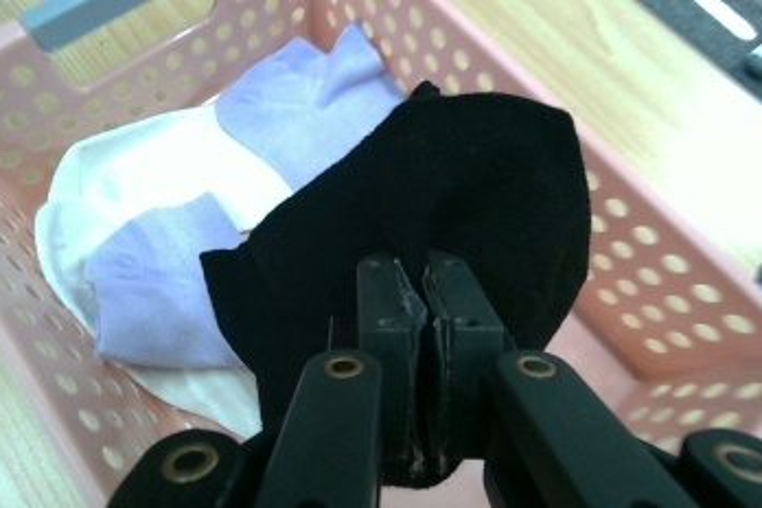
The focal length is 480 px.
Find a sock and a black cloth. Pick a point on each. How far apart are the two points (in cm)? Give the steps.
Sock: pixel (307, 101), depth ≈ 26.5 cm
Black cloth: pixel (458, 182), depth ≈ 9.6 cm
Difference in the image plane ≈ 9.0 cm
Depth difference = 26.5 - 9.6 = 16.9 cm
Straight-line distance = √(difference in the image plane² + depth difference²) = √(9.0² + 16.9²) = 19.1 cm
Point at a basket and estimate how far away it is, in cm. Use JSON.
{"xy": [695, 355], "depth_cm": 19.9}
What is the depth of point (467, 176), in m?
0.096
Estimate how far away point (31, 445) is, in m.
0.217
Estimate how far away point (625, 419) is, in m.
0.218
